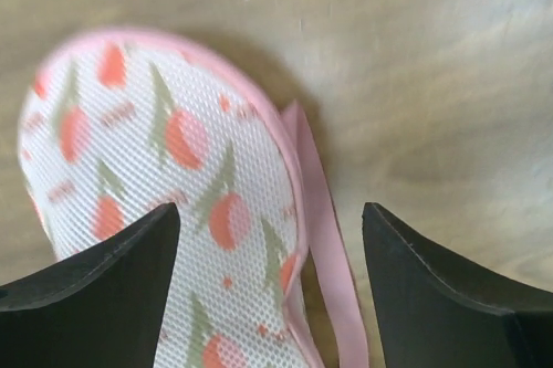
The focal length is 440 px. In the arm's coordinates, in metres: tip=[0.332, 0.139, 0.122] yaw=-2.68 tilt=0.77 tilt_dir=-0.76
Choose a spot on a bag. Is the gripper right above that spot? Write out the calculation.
Bag: pixel (139, 122)
Going straight down, the gripper lands at: (334, 163)
Gap right in the picture ~ -0.087 m
Gap up in the picture ~ 0.027 m
Picture right, in the arm's axes = (cos(yaw), sin(yaw)) = (cos(-2.68), sin(-2.68)) = (-0.895, -0.445)
Picture up, in the arm's axes = (-sin(yaw), cos(yaw)) = (0.445, -0.895)
Move = gap right * picture right + gap up * picture up = -0.087 * (-0.895, -0.445) + 0.027 * (0.445, -0.895) = (0.090, 0.015) m
Target = tip + move = (0.332, 0.139) + (0.090, 0.015) = (0.422, 0.154) m
Distance to move = sqrt(0.090**2 + 0.015**2) = 0.091 m
Lined up (within 0.02 m)? 0.091 >= 0.02, so no
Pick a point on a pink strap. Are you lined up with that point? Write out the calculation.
Pink strap: pixel (329, 252)
Going straight down, the gripper lands at: (334, 163)
Gap right in the picture ~ -0.003 m
Gap up in the picture ~ -0.055 m
Picture right, in the arm's axes = (cos(yaw), sin(yaw)) = (cos(-2.68), sin(-2.68)) = (-0.895, -0.445)
Picture up, in the arm's axes = (-sin(yaw), cos(yaw)) = (0.445, -0.895)
Move = gap right * picture right + gap up * picture up = -0.003 * (-0.895, -0.445) + (-0.055) * (0.445, -0.895) = (-0.022, 0.051) m
Target = tip + move = (0.332, 0.139) + (-0.022, 0.051) = (0.310, 0.190) m
Distance to move = sqrt((-0.022)**2 + 0.051**2) = 0.056 m
Lined up (within 0.02 m)? 0.056 >= 0.02, so no
